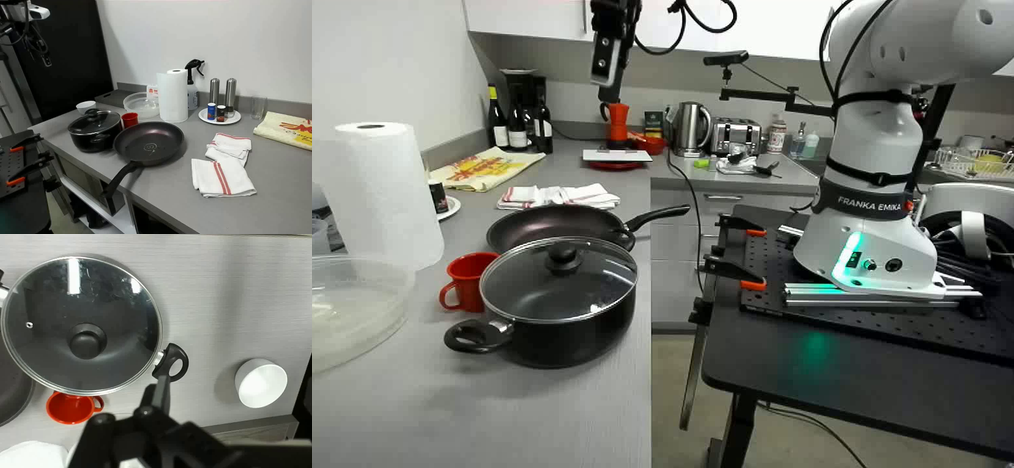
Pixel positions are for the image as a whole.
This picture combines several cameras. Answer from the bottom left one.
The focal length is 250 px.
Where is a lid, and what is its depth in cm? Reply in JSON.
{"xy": [50, 301], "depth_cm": 37.3}
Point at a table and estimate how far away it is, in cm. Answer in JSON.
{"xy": [197, 295], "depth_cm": 54.8}
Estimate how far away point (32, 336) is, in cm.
39.9
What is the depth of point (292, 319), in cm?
63.6
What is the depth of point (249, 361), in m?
0.66
